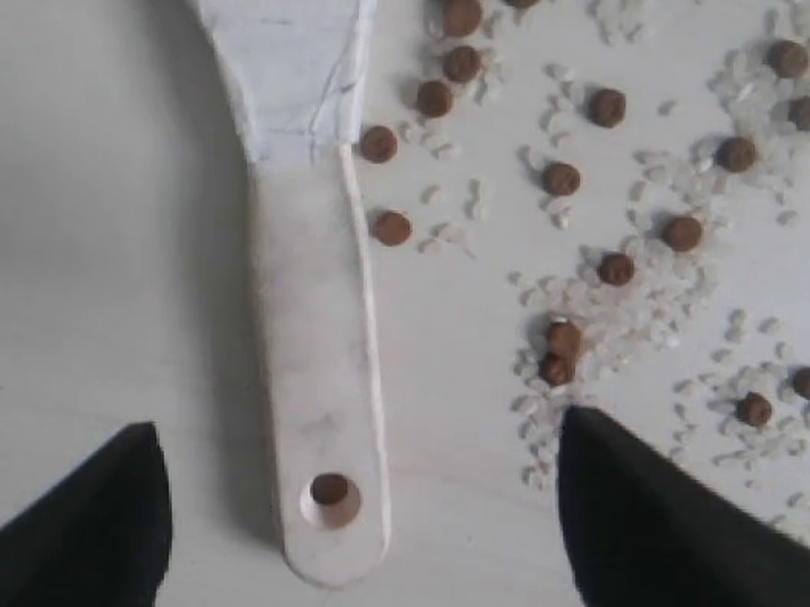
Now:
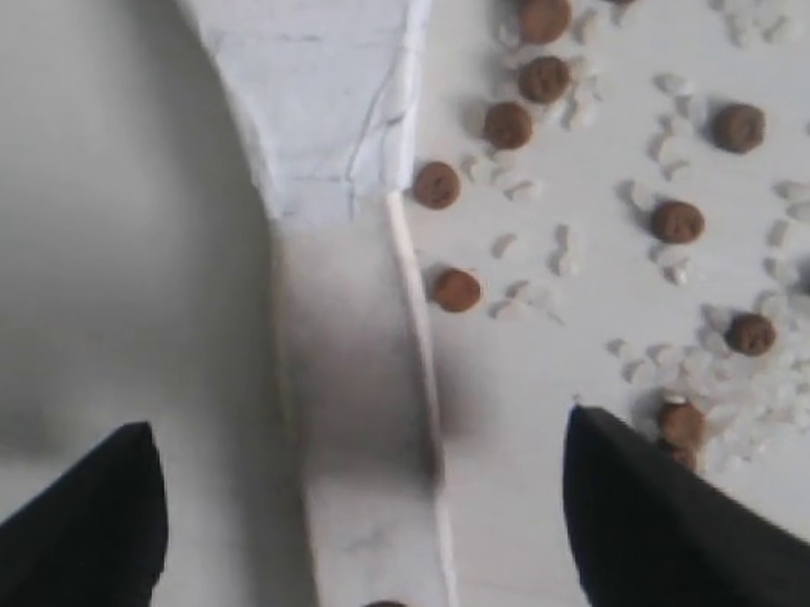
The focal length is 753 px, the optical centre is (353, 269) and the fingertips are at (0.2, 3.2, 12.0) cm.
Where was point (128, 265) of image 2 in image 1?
[130, 197]
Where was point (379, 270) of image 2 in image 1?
[333, 205]
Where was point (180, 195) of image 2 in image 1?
[175, 143]
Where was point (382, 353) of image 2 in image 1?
[334, 271]
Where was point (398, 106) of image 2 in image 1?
[350, 77]
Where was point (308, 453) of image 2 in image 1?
[274, 349]
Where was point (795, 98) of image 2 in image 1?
[650, 86]
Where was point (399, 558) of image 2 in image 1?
[343, 439]
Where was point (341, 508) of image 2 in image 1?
[297, 396]
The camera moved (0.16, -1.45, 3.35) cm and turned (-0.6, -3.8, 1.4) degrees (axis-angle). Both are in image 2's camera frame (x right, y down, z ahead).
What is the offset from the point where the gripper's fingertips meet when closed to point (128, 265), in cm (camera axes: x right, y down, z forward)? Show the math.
Same point in image 1: (130, 197)
Lens distortion: small
With the camera's turn undone = (130, 197) rotated by (0.6, 3.8, -1.4) degrees = (181, 195)
Shift in y = 195 - 265 = -70 px
Pixels from centre = 195 - 269 = -74 px
Depth = (focal length * move down - pixels from centre * move ahead) / shift = (753 * (-1.45) - (-74) * 3.35) / (-70) = (-1091.85 - (-247.9)) / (-70) = -843.95 / (-70) = 12.1 cm
Right of the camera = (x - centre x) * depth / focal length = (128 - 353) * 12.1 / 753 = -3.6 cm
Down from the camera = (y - centre y) * depth / focal length = (265 - 269) * 12.1 / 753 = -0.1 cm
Offset = (right, down, depth) - fingertips = (-3.6, -0.1, 12.1) - (0.2, 3.2, 12.0) = (-3.8, -3.3, 0.1) cm
Would closing now pinch that exact spot? no
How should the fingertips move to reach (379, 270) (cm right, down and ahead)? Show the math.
Same point in image 1: (333, 205)
Lens distortion: small
With the camera's turn undone = (333, 205) rotated by (0.6, 3.8, -1.4) degrees = (381, 197)
Shift in y = 197 - 270 = -73 px
Pixels from centre = 197 - 269 = -72 px
Depth = (focal length * move down - pixels from centre * move ahead) / shift = (753 * (-1.45) - (-72) * 3.35) / (-73) = (-1091.85 - (-241.2)) / (-73) = -850.65 / (-73) = 11.7 cm
Right of the camera = (x - centre x) * depth / focal length = (379 - 353) * 11.7 / 753 = 0.4 cm
Down from the camera = (y - centre y) * depth / focal length = (270 - 269) * 11.7 / 753 = 0.0 cm
Offset = (right, down, depth) - fingertips = (0.4, 0.0, 11.7) - (0.2, 3.2, 12.0) = (0.2, -3.2, -0.3) cm
Would closing now pinch that exact spot? no
